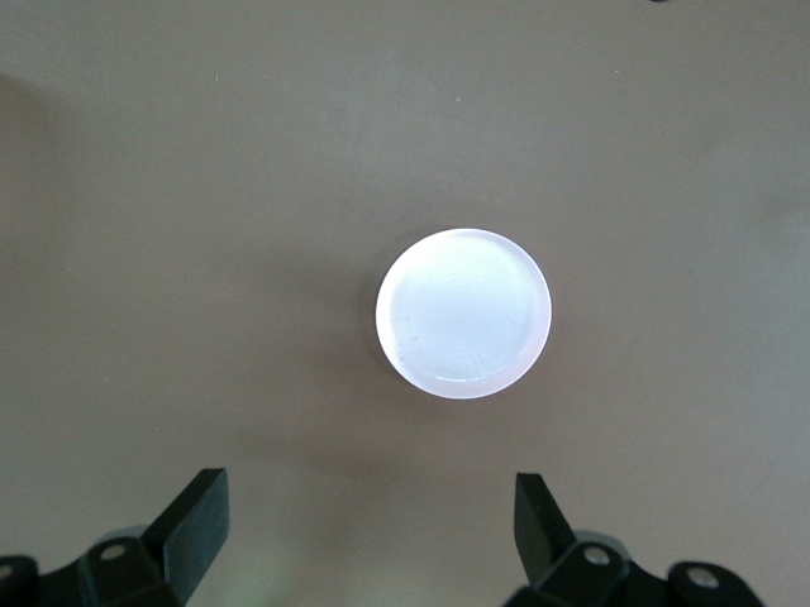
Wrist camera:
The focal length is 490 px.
how far up or down should you move the gripper, in its own frame, to line up on the plate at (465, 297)? I need it in mm.
Answer:
Up 25mm
distance left right from fingers to the plate? I need it in mm.
Answer:
Right 76mm
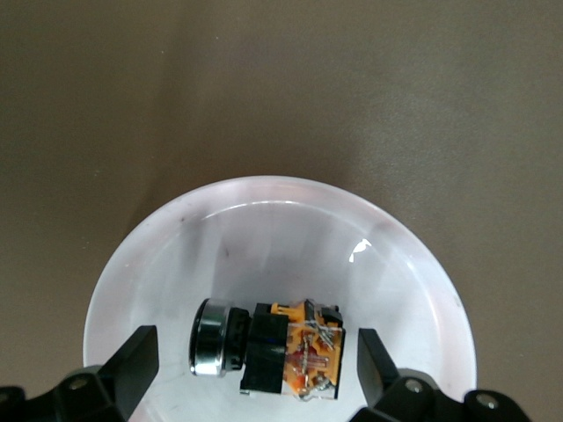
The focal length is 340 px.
how far up or down should you move the gripper, in its own frame, to line up on the plate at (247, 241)? I need it in mm.
Answer:
Up 44mm
distance left right from fingers to the plate? I need it in mm.
Answer:
Left 7mm
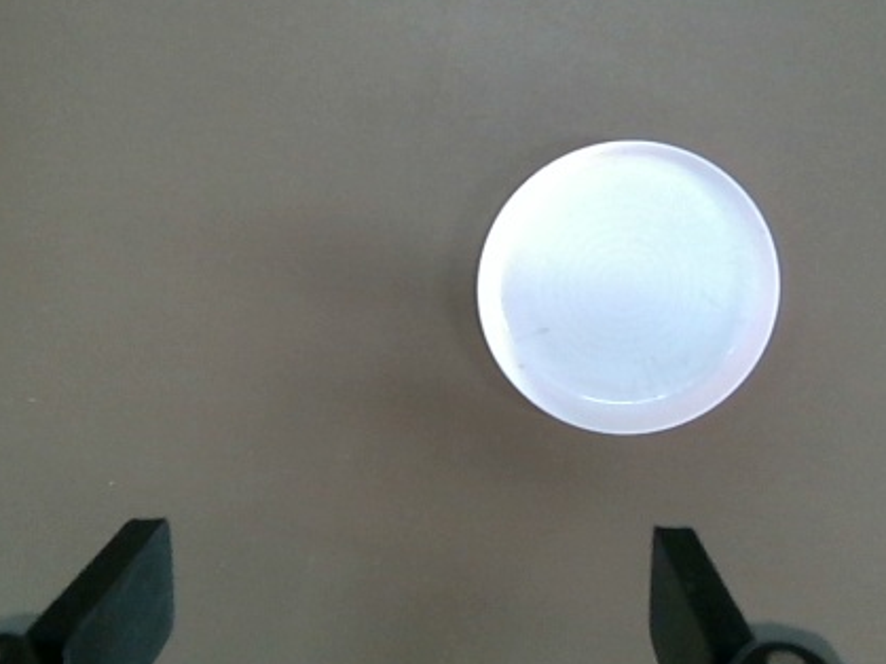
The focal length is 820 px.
distance left right from fingers to the plate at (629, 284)? I need it in mm.
Answer:
Right 114mm
